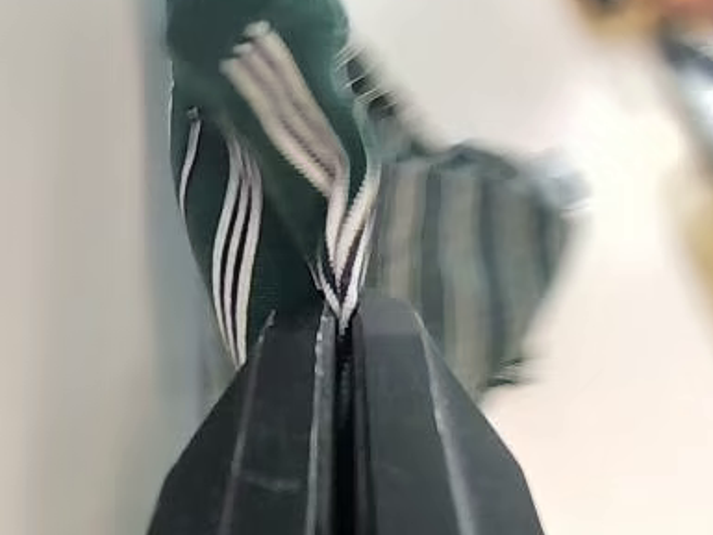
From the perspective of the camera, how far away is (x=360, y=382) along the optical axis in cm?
6.7

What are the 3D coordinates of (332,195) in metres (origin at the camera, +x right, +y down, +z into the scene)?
(-0.004, -0.011, 0.082)

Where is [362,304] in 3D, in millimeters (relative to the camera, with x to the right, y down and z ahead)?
(1, 5, 79)

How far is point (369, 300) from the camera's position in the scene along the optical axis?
0.079 metres

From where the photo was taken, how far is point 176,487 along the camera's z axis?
0.195 feet

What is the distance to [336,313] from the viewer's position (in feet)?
0.259

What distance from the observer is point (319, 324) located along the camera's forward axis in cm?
7.6

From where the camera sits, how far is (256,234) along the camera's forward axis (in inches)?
3.67

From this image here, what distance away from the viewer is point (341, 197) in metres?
0.082

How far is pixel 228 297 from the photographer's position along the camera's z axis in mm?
104

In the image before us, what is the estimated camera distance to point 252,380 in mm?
66
